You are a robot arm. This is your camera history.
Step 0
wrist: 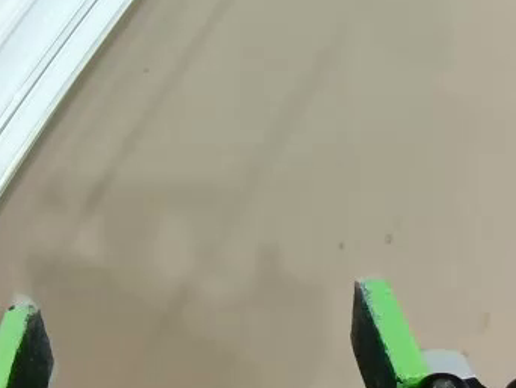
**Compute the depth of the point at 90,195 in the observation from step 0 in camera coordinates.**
About 9.6 inches

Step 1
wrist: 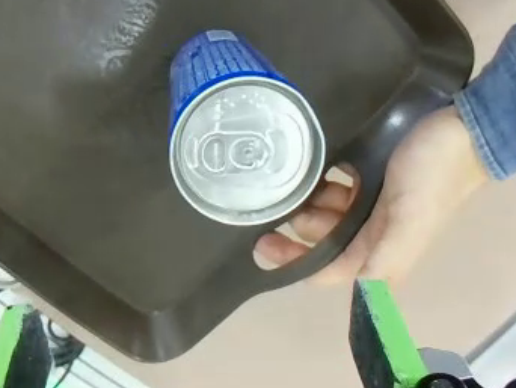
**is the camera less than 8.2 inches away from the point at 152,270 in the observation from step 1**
Nope

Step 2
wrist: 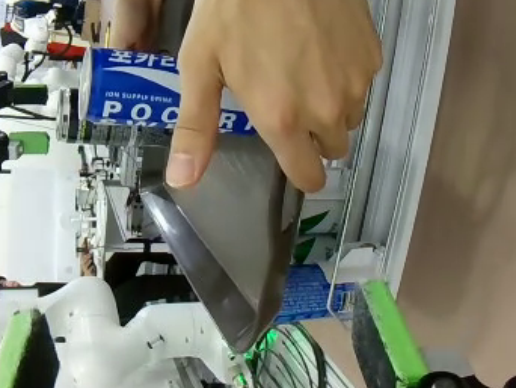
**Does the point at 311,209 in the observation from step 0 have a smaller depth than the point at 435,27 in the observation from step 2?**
Yep

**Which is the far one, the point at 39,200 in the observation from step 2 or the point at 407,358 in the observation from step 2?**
The point at 39,200 in the observation from step 2

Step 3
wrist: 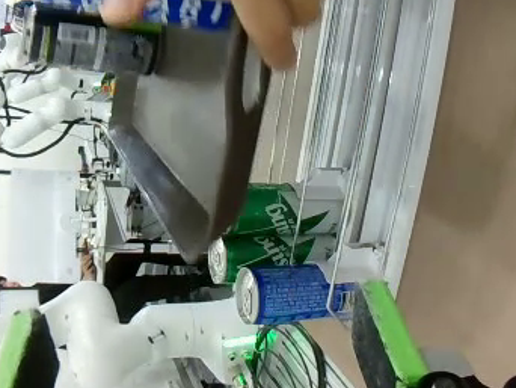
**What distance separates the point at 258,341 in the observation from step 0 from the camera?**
About 10.2 inches

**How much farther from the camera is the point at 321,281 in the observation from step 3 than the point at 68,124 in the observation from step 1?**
7.2 inches

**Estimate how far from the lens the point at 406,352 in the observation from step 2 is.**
About 4.5 inches

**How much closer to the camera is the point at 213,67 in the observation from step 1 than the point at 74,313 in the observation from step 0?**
1.7 inches

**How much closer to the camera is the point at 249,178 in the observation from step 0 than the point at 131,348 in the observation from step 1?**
3.3 inches

